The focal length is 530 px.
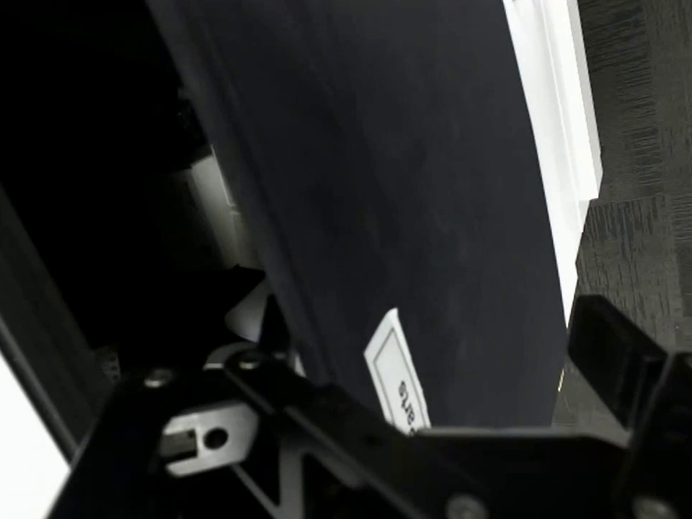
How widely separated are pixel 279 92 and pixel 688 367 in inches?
4.68

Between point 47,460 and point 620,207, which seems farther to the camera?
point 620,207

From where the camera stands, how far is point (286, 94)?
14.7cm

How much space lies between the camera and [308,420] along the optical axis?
8.9 centimetres

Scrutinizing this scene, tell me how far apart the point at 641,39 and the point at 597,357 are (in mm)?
1209

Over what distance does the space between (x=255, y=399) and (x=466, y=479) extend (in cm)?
4.5

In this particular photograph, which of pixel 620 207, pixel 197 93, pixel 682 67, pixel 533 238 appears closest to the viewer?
pixel 197 93

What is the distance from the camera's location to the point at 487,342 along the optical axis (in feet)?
0.840

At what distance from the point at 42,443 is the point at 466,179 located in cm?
20.0

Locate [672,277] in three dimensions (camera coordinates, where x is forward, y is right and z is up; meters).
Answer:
(1.286, 0.782, -0.044)

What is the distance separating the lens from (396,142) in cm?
19.9

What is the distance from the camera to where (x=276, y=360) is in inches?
4.64

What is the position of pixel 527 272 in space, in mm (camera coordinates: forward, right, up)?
(325, 110, -8)

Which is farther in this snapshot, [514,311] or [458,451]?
[514,311]

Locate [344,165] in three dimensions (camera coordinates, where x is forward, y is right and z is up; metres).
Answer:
(0.168, 0.000, 0.030)

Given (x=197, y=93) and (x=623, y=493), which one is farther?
(x=197, y=93)

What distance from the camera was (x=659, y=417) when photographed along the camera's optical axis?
9.3 cm

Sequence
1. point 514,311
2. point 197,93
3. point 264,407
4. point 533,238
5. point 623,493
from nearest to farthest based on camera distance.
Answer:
point 623,493, point 264,407, point 197,93, point 514,311, point 533,238

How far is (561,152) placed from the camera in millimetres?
724

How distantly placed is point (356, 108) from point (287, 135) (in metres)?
0.042

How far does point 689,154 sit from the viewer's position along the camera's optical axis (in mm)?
1163

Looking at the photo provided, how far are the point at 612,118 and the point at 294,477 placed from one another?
1.306 m

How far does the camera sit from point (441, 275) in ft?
0.718
